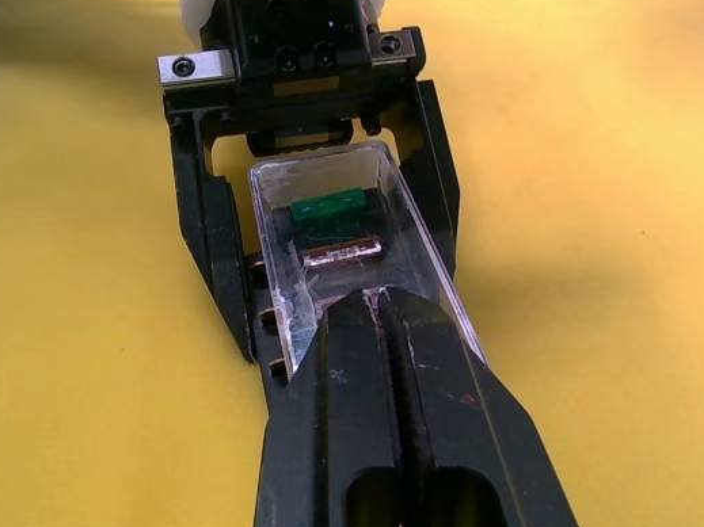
Guess how far the surface at <214, 408> is from the lens.
Answer: 13.8 cm from the camera.
Is the gap between the camera and the surface at <615, 256> smaller than 30 cm? Write 1 for yes and 0 for no.
Answer: 1
Is it the case that the surface at <198, 41> is closer to the camera than the surface at <467, 355>? Write 1 for yes and 0 for no.
Answer: 0
How far is the surface at <600, 464> from me, looking through this camera?
Answer: About 14.1 cm from the camera.
As seen in the photo, which lies farther from the camera: the surface at <341, 325> or the surface at <255, 119>?
Answer: The surface at <255, 119> is further.
How far is it from the surface at <600, 464> over to the surface at <214, 408>?
Answer: Approximately 10.2 cm.
